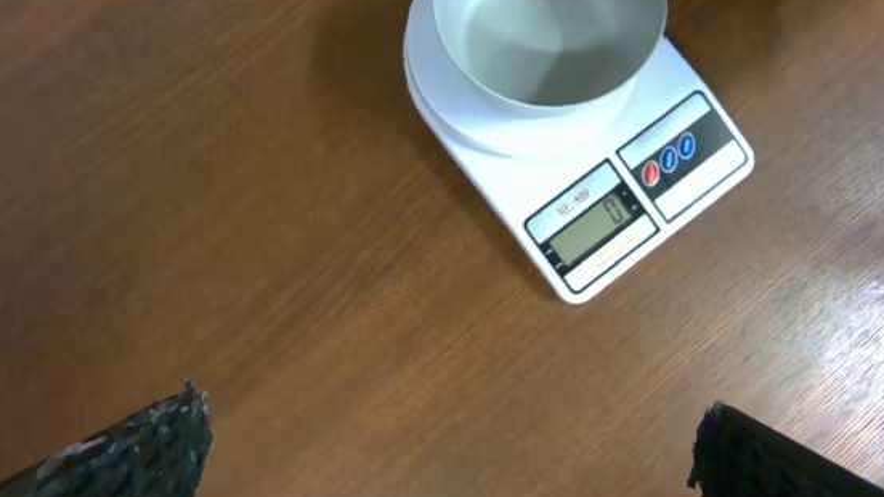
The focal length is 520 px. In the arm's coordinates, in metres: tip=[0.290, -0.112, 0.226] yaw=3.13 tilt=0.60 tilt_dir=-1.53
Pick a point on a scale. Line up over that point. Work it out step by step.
Scale: pixel (644, 156)
Spot straight below the gripper: (471, 350)
Gap right in the picture ≈ 0.106 m
Gap up in the picture ≈ 0.120 m
Picture right, in the arm's axes = (cos(yaw), sin(yaw)) = (cos(3.13), sin(3.13)) = (-1.000, 0.012)
Picture up, in the arm's axes = (-sin(yaw), cos(yaw)) = (-0.012, -1.000)
Move = gap right × picture right + gap up × picture up = 0.106 × (-1.000, 0.012) + 0.120 × (-0.012, -1.000) = (-0.107, -0.119) m
Goal = tip + move = (0.290, -0.112) + (-0.107, -0.119) = (0.183, -0.231) m
Length of the move = √((-0.107)² + (-0.119)²) = 0.160 m
Lined up to begin with (within 0.02 m)? 0.160 ≥ 0.02, so no
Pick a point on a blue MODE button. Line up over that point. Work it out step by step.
Blue MODE button: pixel (687, 145)
Spot straight below the gripper: (471, 350)
Gap right in the picture ≈ 0.134 m
Gap up in the picture ≈ 0.129 m
Picture right, in the arm's axes = (cos(yaw), sin(yaw)) = (cos(3.13), sin(3.13)) = (-1.000, 0.012)
Picture up, in the arm's axes = (-sin(yaw), cos(yaw)) = (-0.012, -1.000)
Move = gap right × picture right + gap up × picture up = 0.134 × (-1.000, 0.012) + 0.129 × (-0.012, -1.000) = (-0.136, -0.127) m
Goal = tip + move = (0.290, -0.112) + (-0.136, -0.127) = (0.154, -0.239) m
Length of the move = √((-0.136)² + (-0.127)²) = 0.186 m
Lined up to begin with (within 0.02 m)? 0.186 ≥ 0.02, so no
